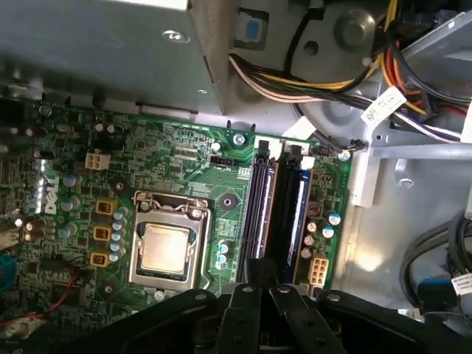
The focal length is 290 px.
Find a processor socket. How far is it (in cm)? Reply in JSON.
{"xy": [172, 224], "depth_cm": 19.7}
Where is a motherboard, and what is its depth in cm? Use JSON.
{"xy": [128, 210], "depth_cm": 19.9}
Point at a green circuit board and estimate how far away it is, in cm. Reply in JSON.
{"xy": [159, 154], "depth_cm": 19.8}
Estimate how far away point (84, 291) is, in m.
0.206
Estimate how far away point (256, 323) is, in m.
0.087
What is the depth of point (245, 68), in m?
0.181
